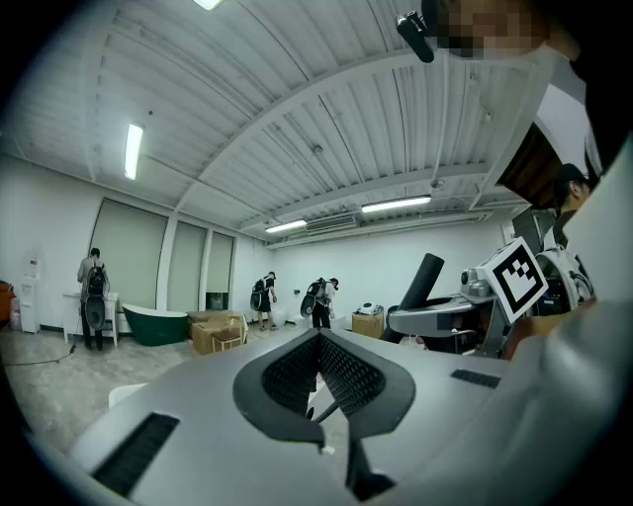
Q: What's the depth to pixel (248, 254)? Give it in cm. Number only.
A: 441.1
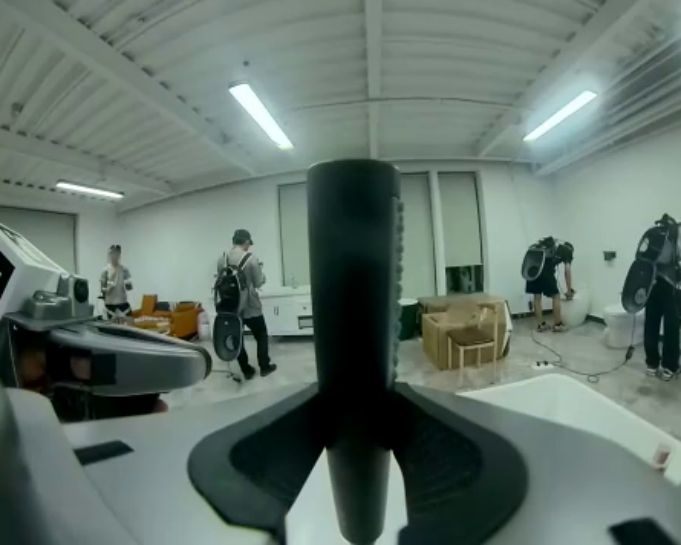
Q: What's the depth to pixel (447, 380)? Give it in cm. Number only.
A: 190.5
